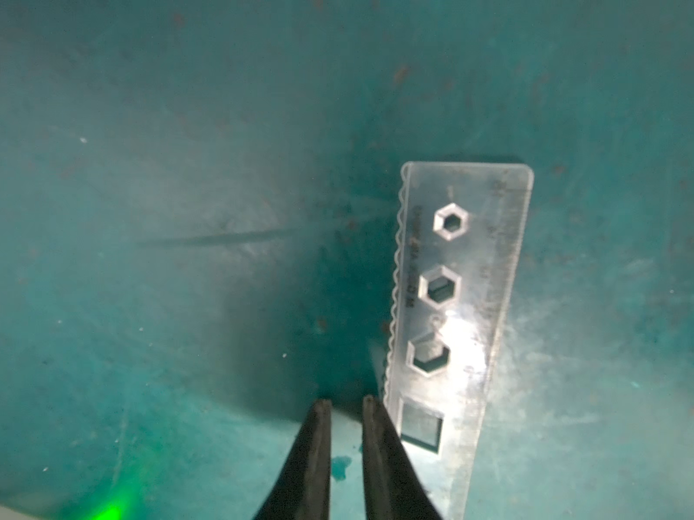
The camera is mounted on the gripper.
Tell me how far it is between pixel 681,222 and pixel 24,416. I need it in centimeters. About 20.4 cm
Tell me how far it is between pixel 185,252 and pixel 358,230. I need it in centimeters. About 4.7 cm
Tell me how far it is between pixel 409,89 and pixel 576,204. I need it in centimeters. About 4.6 cm
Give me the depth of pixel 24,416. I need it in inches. About 4.1 in
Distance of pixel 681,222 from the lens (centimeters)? About 6.7 cm
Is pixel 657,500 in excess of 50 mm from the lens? Yes
